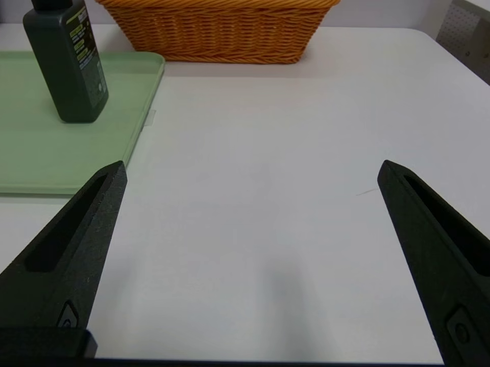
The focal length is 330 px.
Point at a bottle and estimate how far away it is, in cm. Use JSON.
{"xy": [69, 67], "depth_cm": 29.3}
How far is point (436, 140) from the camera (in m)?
0.32
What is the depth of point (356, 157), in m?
0.30
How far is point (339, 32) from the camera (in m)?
0.55
